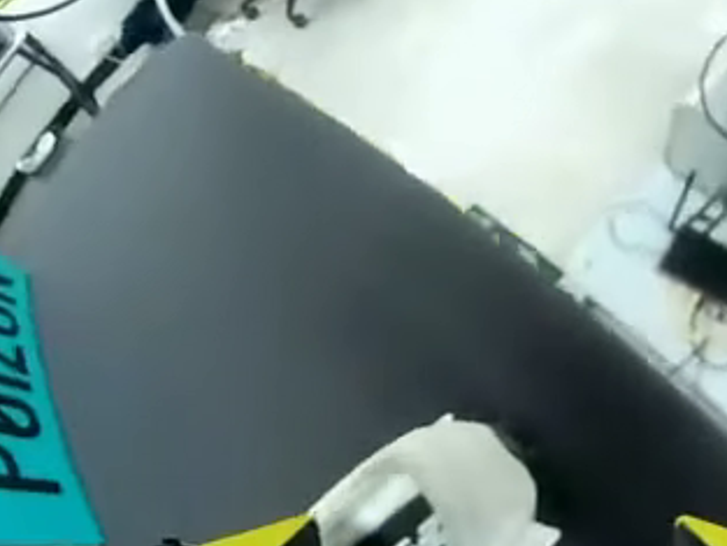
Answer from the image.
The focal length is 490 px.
Input: Give me the range from the camera to the spot at <435, 296>. Answer in a sentence.
Output: The depth of the spot at <435, 296> is 11.8 inches.
Input: Depth check: which is nearer the camera, the spot at <114, 475> or the spot at <635, 42>? Answer in a sentence.
Output: The spot at <114, 475> and the spot at <635, 42> differ in depth, and the closer of them is the spot at <114, 475>.
Input: Which one is closer up, the spot at <368, 242> or the spot at <186, 284>? Answer in a sentence.
Output: Between the spot at <368, 242> and the spot at <186, 284>, the one that comes first in depth is the spot at <368, 242>.
Input: How far from the camera would you say the spot at <289, 238> is? Answer in a sentence.
Output: The spot at <289, 238> has a depth from the camera of 14.4 inches.
Input: Please report the distance between the lens and the spot at <252, 298>. Answer in a sentence.
Output: From where the picture was taken, the spot at <252, 298> is about 14.1 inches away.
Input: How far from the spot at <635, 42> is the spot at <435, 296>? Answer in a sentence.
Output: The spot at <435, 296> and the spot at <635, 42> sit about 55.2 inches from each other.
